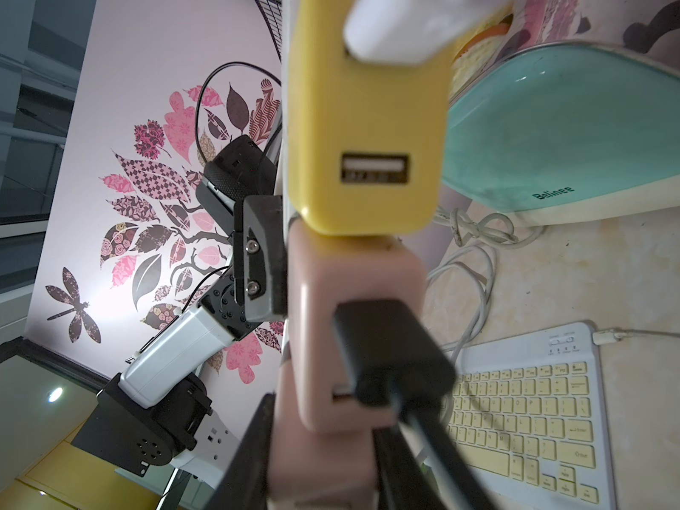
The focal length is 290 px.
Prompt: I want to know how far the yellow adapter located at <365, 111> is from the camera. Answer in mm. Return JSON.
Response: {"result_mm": 54}

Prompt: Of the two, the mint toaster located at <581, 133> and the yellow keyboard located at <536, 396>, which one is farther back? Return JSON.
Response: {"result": "yellow keyboard"}

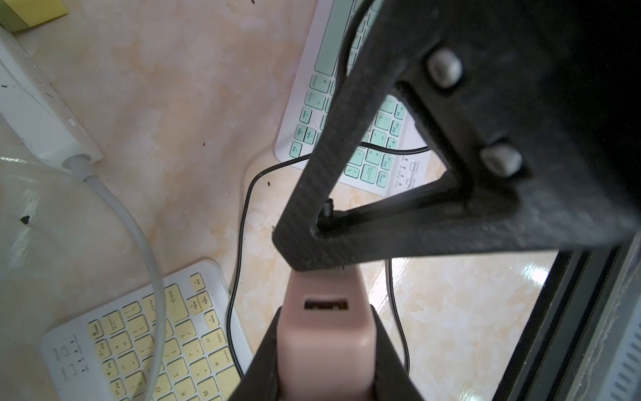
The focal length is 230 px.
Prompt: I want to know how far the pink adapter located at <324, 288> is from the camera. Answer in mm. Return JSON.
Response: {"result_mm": 70}

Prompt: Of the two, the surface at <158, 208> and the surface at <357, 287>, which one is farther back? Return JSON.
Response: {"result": "surface at <158, 208>"}

